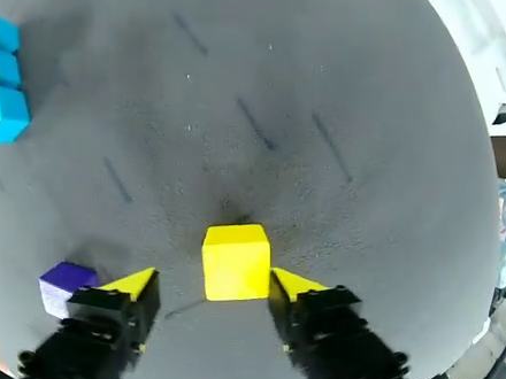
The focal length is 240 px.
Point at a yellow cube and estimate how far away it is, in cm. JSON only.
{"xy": [236, 250], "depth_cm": 10.4}
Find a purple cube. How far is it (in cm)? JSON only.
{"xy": [66, 278], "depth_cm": 12.2}
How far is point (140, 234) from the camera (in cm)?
13.7
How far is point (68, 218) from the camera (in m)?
0.14
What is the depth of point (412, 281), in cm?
13.4
